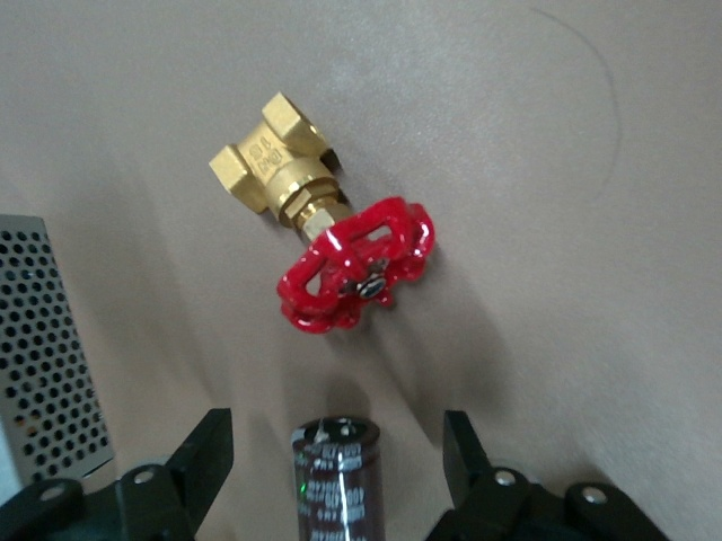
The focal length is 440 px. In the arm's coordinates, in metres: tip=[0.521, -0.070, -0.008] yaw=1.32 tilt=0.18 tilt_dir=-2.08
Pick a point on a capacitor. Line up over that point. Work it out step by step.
Capacitor: at (336, 453)
Going straight down, the gripper lands at: (337, 440)
Error right in the picture: about 0.007 m
Error up in the picture: about 0.008 m (measured parallel to the ground, though from here the point appears below the landing spot)
Picture right, in the arm's axes = (cos(yaw), sin(yaw)) = (cos(1.32), sin(1.32)) = (0.248, 0.969)
Picture up, in the arm's axes = (-sin(yaw), cos(yaw)) = (-0.969, 0.248)
Move = error right * picture right + error up * picture up = 0.007 * (0.248, 0.969) + 0.008 * (-0.969, 0.248) = (-0.006, 0.009) m
Target = tip + move = (0.521, -0.070) + (-0.006, 0.009) = (0.515, -0.061) m
Length of the move = sqrt((-0.006)^2 + 0.009^2) = 0.011 m
Lined up already (within 0.02 m)? 0.011 < 0.02, so yes
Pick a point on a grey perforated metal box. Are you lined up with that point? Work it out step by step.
Grey perforated metal box: at (53, 433)
Going straight down, the gripper lands at: (337, 440)
Error right in the picture: about -0.104 m
Error up in the picture: about 0.005 m
Picture right, in the arm's axes = (cos(yaw), sin(yaw)) = (cos(1.32), sin(1.32)) = (0.248, 0.969)
Picture up, in the arm's axes = (-sin(yaw), cos(yaw)) = (-0.969, 0.248)
Move = error right * picture right + error up * picture up = -0.104 * (0.248, 0.969) + 0.005 * (-0.969, 0.248) = (-0.031, -0.100) m
Target = tip + move = (0.521, -0.070) + (-0.031, -0.100) = (0.490, -0.170) m
Length of the move = sqrt((-0.031)^2 + (-0.100)^2) = 0.105 m
Lined up (within 0.02 m)? 0.105 >= 0.02, so no
